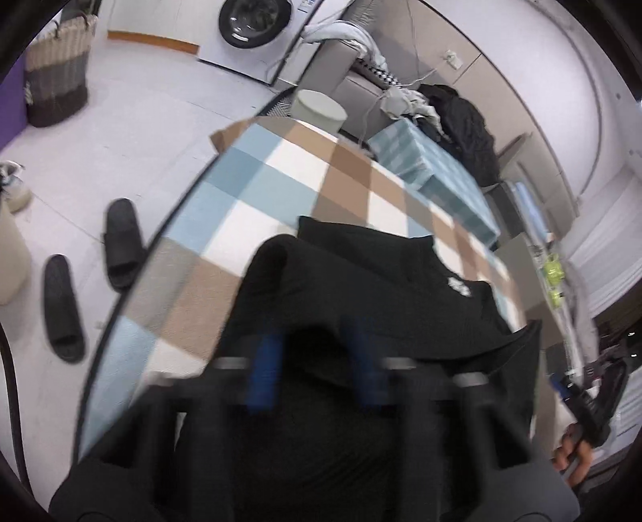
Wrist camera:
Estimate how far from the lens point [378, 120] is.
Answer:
145.4 centimeters
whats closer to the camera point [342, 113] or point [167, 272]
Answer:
Point [167, 272]
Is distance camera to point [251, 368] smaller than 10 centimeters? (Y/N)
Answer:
Y
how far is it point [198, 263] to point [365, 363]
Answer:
15.4 centimeters
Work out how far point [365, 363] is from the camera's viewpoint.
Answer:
7.9 centimeters
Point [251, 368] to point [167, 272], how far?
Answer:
13.0 centimeters
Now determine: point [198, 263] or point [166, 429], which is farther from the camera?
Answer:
Point [198, 263]
